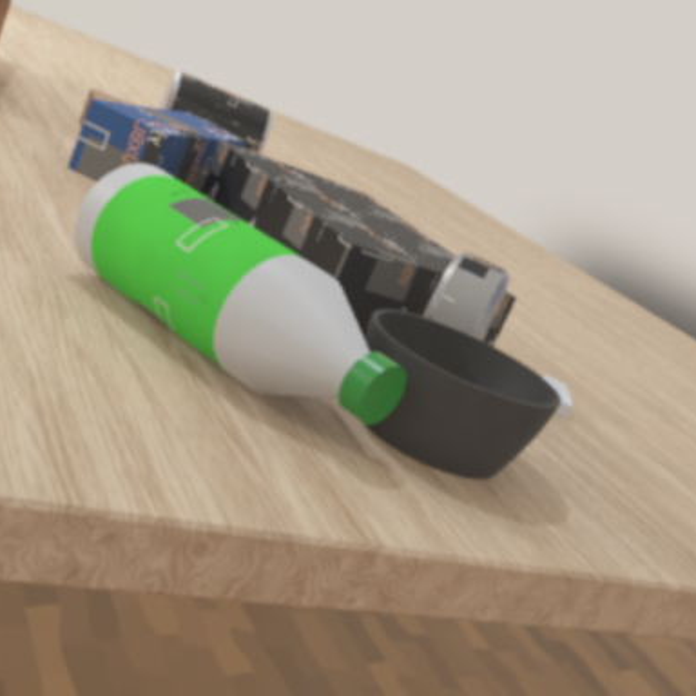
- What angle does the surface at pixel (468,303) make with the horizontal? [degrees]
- Approximately 61°.
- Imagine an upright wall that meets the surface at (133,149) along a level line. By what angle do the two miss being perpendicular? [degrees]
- Approximately 90°.
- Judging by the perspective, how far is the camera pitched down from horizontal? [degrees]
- Approximately 15°.
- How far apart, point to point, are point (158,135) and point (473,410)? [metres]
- Approximately 0.392 m.
